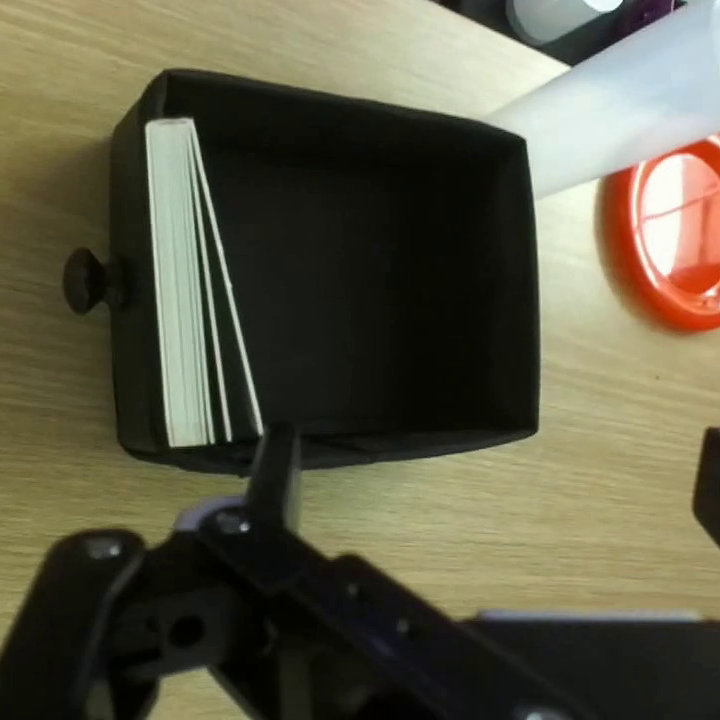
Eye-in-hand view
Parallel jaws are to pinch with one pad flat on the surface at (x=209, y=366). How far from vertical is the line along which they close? 25 deg
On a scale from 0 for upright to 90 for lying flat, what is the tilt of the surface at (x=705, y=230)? 88 deg
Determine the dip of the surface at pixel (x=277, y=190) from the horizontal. 1 deg
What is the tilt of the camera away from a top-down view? 29 deg
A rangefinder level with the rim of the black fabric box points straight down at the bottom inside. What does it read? 66 millimetres
